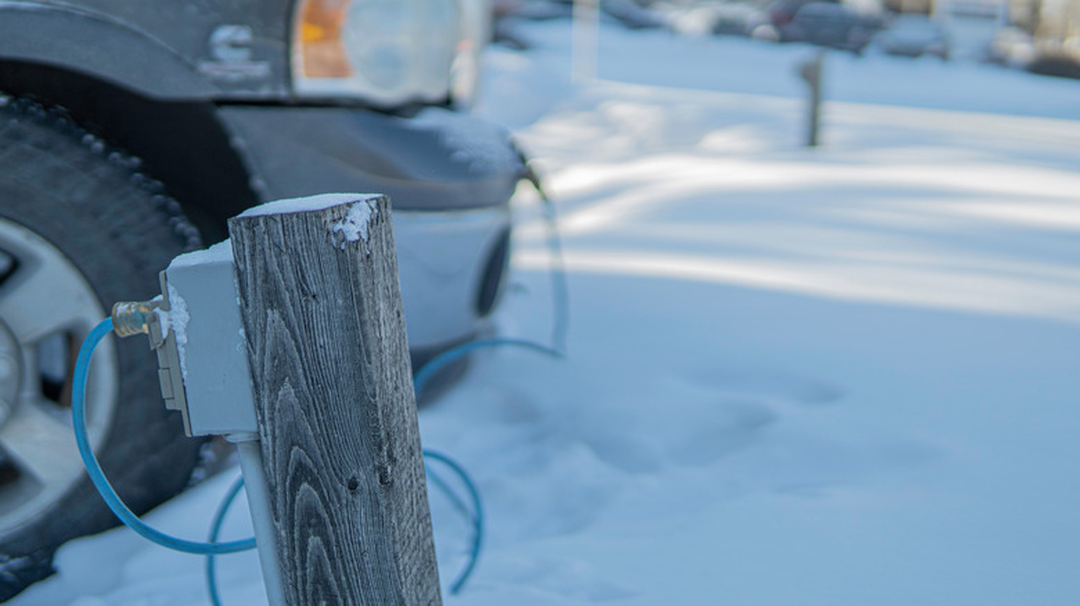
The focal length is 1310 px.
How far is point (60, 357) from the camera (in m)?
1.901
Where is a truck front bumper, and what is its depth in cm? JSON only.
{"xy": [418, 186], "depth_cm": 219.4}
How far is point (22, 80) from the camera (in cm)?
187.9
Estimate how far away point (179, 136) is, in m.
2.049
